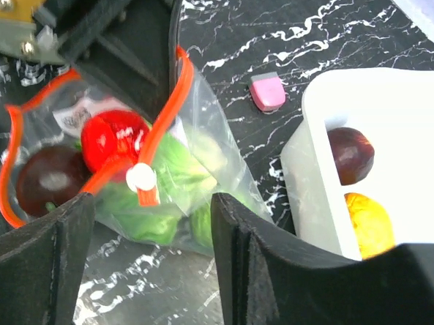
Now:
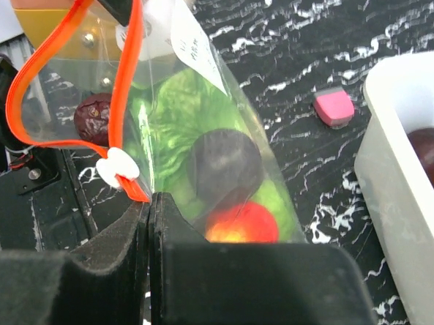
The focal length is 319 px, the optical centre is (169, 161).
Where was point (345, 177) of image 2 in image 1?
[272, 165]
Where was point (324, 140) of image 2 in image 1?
[256, 126]
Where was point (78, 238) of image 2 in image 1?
[7, 230]
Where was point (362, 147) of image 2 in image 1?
[290, 140]
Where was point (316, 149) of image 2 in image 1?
[248, 135]
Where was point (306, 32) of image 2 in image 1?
[246, 0]
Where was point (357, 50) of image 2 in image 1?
[292, 28]
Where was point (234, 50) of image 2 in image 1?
hidden
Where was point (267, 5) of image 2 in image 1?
out of view
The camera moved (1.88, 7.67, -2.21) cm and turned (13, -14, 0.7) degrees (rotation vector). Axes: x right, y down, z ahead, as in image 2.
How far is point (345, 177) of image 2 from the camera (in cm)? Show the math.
In image 1: (272, 165)
Lens distortion: small
Corrected for the turn = (272, 165) rotated by (-13, 14, -0.7) degrees = (373, 242)
Shift in y = 242 - 177 = 65 px
Pixels from centre = 242 - 161 = 81 px
Depth = (focal length * move down - pixels from centre * move ahead) / shift = (319 * 7.67 - 81 * (-2.21)) / 65 = (2446.73 - (-179.01)) / 65 = 2625.74 / 65 = 40.4 cm
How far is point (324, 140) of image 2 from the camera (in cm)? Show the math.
In image 1: (256, 126)
Lens distortion: small
Corrected for the turn = (256, 126) rotated by (-13, 14, -0.7) degrees = (348, 198)
Shift in y = 198 - 140 = 58 px
Pixels from centre = 198 - 161 = 37 px
Depth = (focal length * move down - pixels from centre * move ahead) / shift = (319 * 7.67 - 37 * (-2.21)) / 58 = (2446.73 - (-81.77)) / 58 = 2528.5 / 58 = 43.6 cm
